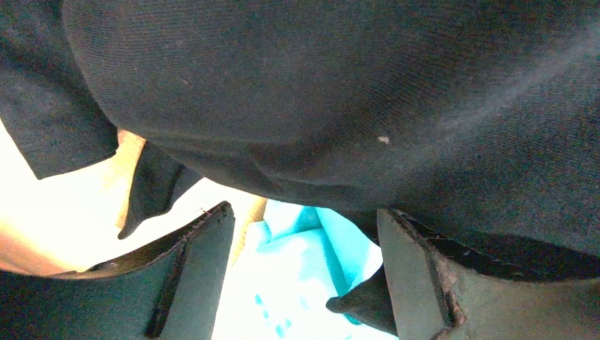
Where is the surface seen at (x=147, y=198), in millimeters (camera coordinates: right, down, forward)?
(-95, 17, 184)

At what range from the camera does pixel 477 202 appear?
0.098 m

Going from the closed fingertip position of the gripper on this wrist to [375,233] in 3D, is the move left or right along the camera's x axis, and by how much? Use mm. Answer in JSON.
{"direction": "right", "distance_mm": 35}

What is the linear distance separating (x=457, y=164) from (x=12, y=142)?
206 millimetres

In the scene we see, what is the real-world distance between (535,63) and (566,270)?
7.1 cm

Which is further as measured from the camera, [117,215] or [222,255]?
[117,215]

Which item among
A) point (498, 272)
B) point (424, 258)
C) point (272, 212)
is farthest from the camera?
point (272, 212)

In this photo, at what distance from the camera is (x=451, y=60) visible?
0.068 m

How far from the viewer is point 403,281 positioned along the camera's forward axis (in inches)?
4.33

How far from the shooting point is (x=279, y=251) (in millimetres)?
206

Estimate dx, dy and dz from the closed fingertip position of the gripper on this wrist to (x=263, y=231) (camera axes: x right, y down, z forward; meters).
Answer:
(-0.029, 0.025, 0.067)

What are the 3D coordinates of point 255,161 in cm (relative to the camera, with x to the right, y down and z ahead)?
(-1.9, -0.3, 11.9)

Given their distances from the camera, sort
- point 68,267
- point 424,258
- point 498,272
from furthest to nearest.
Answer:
point 68,267, point 424,258, point 498,272

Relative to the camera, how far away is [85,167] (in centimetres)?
15.8

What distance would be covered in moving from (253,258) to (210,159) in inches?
3.90

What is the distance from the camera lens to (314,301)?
7.69 inches

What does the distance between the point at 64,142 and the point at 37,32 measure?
0.053 meters

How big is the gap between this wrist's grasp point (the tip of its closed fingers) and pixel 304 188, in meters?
0.027

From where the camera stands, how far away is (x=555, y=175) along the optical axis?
8.2 cm

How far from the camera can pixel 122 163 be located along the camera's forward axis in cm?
18.6

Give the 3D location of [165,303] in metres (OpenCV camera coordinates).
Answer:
(-0.034, 0.033, 0.074)

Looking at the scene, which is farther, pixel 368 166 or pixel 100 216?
pixel 100 216

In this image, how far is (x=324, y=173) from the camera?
10.3 centimetres

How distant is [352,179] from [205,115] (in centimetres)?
5.3

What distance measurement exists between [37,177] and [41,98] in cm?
4.0

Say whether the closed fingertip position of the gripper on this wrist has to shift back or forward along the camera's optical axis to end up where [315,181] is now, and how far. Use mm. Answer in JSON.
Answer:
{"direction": "back", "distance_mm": 38}
